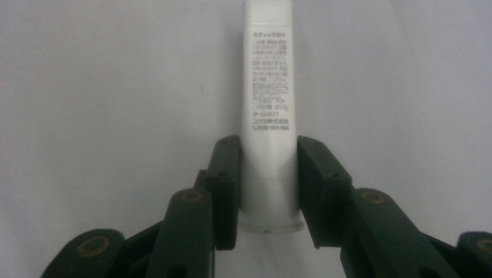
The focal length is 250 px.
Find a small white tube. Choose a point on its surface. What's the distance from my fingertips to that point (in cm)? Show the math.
Where the fingertips would meet: pixel (265, 153), depth ≈ 11.2 cm
Small white tube: pixel (268, 139), depth ≈ 7.8 cm
Ahead = object depth - fingertip depth = 7.8 - 11.2 = -3.4 cm
Right of the fingertips ≈ -0.2 cm
Down from the fingertips ≈ -0.6 cm
Total distance = √(ahead² + right² + down²) = √((-3.4)² + (-0.2)² + (-0.6)²) = 3.5 cm
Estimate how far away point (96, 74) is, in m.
0.113
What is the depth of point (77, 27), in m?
0.112
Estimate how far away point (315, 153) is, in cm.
7.7
